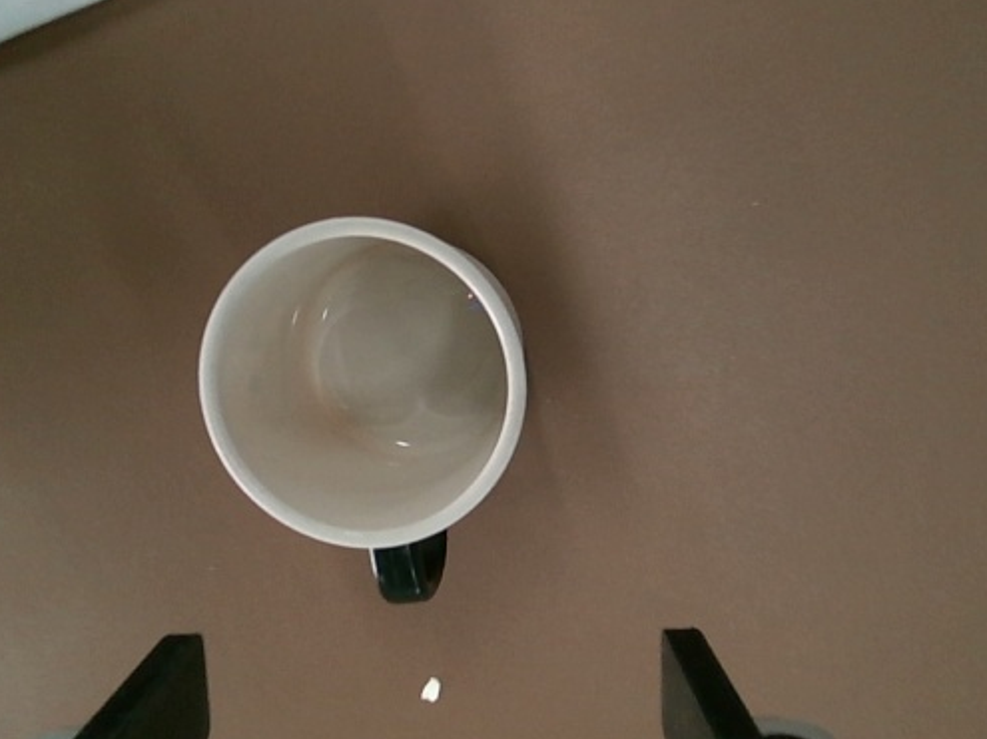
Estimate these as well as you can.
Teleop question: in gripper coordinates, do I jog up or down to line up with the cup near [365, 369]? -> up
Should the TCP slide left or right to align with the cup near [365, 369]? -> left
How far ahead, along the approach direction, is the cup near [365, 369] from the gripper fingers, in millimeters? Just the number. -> 149
